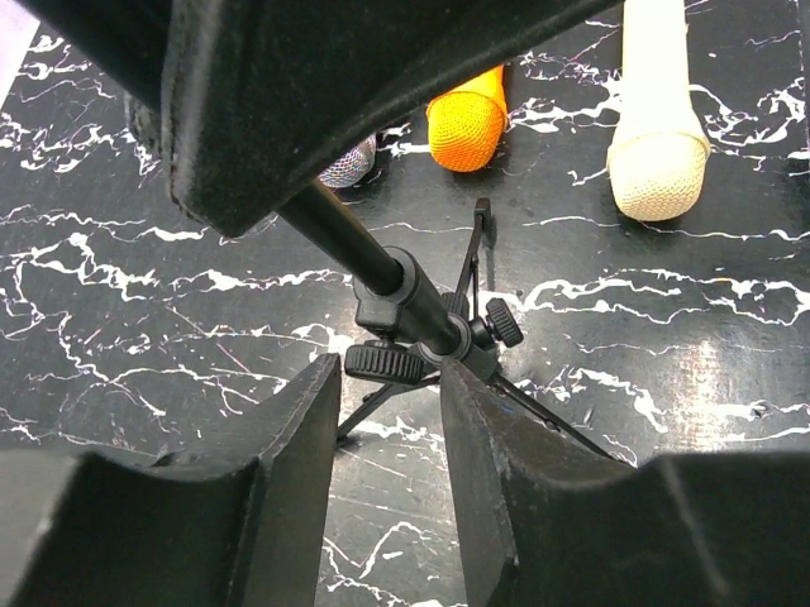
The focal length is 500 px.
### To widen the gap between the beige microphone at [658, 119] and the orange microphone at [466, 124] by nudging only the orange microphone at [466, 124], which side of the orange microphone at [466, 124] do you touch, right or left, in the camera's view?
right

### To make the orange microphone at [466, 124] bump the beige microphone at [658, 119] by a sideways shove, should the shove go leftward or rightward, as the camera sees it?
rightward

